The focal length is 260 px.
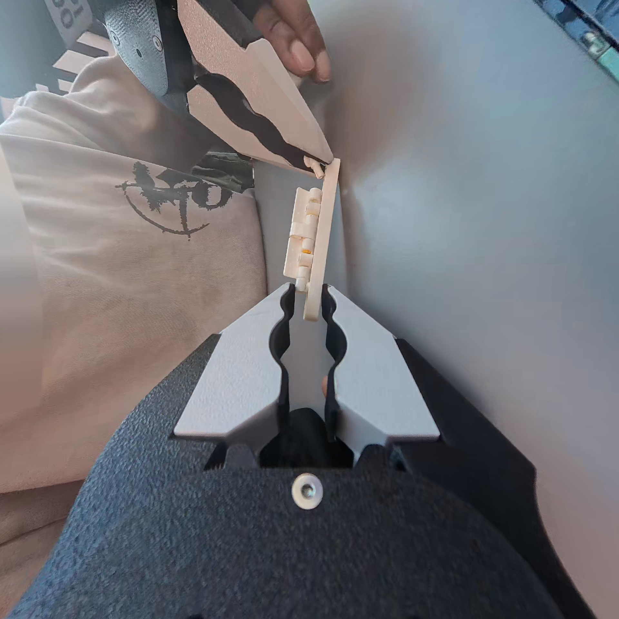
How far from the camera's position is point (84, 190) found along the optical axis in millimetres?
287

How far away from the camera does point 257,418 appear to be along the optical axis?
0.07m

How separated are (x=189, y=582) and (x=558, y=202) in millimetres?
114

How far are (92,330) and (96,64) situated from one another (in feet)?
1.08

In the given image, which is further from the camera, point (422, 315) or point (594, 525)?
point (422, 315)

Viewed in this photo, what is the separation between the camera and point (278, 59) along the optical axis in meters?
0.13

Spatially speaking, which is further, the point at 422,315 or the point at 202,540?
the point at 422,315

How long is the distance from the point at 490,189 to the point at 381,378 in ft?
0.23

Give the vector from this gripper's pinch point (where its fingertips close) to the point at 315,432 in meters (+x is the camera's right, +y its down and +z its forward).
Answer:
(0.004, 0.094, 0.016)

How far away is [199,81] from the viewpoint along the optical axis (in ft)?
0.51

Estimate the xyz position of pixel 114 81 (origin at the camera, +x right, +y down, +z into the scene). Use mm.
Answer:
(-237, -278, 317)

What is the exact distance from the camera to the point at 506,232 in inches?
3.16

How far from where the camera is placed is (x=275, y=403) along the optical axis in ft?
0.23

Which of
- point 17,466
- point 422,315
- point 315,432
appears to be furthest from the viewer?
point 17,466

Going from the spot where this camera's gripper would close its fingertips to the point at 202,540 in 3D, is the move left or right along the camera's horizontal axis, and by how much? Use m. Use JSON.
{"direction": "left", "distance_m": 0.018}

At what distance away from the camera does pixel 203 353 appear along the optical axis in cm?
8.6

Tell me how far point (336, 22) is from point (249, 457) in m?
0.25

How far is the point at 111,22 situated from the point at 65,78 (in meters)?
0.63

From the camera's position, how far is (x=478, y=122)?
0.09m

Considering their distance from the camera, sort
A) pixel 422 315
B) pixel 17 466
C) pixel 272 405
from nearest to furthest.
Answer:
pixel 272 405 < pixel 422 315 < pixel 17 466

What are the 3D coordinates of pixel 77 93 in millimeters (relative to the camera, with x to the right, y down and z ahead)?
(-287, -268, 321)

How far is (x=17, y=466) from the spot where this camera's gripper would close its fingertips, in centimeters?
28.9

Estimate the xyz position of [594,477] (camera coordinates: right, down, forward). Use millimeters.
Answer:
(68, 40, 62)

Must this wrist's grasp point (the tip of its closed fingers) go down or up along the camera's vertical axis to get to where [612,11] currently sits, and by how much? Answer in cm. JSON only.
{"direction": "up", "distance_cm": 5.2}

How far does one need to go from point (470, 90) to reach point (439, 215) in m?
0.04

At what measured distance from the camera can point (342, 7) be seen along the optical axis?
0.17m
